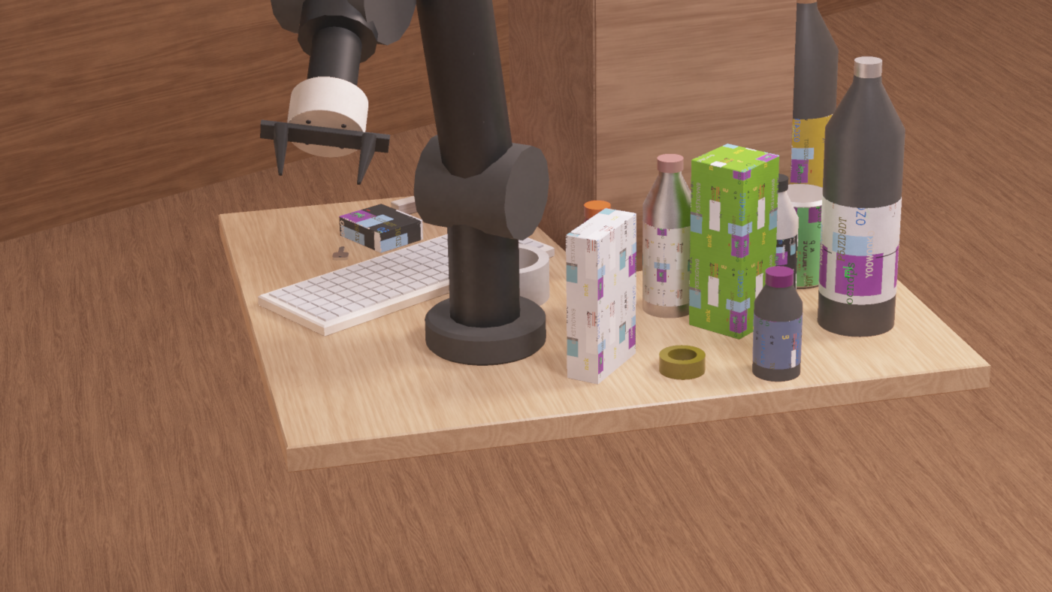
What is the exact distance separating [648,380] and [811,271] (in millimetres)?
326

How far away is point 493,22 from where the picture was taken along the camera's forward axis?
216.3 centimetres

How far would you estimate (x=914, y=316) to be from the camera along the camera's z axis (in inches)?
94.59

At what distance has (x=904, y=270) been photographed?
175.85 inches

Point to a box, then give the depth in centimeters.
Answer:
(381, 228), 262.3 centimeters

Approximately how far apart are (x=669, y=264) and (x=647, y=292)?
50mm

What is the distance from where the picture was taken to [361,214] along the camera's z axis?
267.0 cm

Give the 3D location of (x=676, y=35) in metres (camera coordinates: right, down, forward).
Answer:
(0.178, -0.307, 2.450)

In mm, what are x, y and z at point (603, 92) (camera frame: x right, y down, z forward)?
(91, -239, 2442)

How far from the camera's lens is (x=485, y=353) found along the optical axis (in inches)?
89.98

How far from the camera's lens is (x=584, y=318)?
2.223 metres

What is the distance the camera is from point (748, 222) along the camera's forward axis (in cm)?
230.3

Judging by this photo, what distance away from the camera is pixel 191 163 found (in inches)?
197.01

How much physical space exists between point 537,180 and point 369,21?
0.309 m

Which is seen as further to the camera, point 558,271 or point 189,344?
point 189,344

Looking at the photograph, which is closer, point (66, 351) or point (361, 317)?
point (361, 317)

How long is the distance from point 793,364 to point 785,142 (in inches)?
16.21

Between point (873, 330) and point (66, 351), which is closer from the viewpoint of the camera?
point (873, 330)
